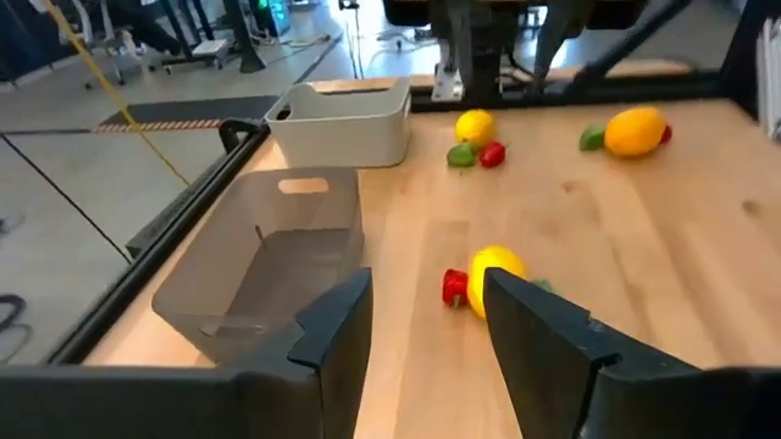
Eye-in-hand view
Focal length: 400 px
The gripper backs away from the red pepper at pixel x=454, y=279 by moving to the left.
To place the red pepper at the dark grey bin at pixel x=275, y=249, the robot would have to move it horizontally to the left in the image.
